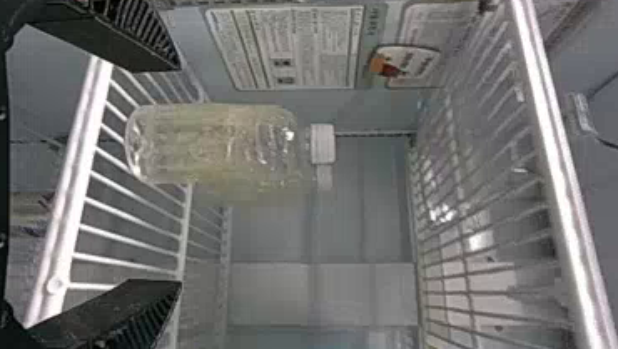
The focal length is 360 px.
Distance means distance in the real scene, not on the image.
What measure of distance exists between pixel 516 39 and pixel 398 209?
35.0 cm

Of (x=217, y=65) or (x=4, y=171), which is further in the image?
(x=217, y=65)

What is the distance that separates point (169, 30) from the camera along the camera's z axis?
0.34 meters

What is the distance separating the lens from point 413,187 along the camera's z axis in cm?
53.3

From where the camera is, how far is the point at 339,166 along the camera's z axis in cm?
57.2

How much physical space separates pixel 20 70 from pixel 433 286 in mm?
544

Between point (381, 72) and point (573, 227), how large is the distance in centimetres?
25.1

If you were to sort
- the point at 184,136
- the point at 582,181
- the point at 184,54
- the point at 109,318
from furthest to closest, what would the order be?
the point at 582,181 → the point at 184,54 → the point at 184,136 → the point at 109,318

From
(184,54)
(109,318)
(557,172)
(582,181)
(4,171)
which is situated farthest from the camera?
(582,181)

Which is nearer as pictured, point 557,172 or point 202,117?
point 557,172

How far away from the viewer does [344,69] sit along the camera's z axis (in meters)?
0.40

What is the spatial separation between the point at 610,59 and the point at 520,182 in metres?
0.25

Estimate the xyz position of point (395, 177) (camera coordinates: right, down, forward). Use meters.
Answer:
(0.134, 0.005, 0.564)

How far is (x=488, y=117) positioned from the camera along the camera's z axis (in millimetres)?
299

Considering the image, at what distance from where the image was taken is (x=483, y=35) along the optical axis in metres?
0.30

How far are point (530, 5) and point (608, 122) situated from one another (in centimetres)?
27.3

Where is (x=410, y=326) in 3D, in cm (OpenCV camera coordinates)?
(13.7, 20.7, 49.0)

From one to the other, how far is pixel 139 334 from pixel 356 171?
456 mm

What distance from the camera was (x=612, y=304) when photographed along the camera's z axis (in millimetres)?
405

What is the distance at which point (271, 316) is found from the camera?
19.66 inches

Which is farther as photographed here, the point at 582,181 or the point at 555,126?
the point at 582,181

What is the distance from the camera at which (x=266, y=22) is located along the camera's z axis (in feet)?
1.08

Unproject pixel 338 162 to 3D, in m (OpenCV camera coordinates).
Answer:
(0.046, -0.018, 0.573)
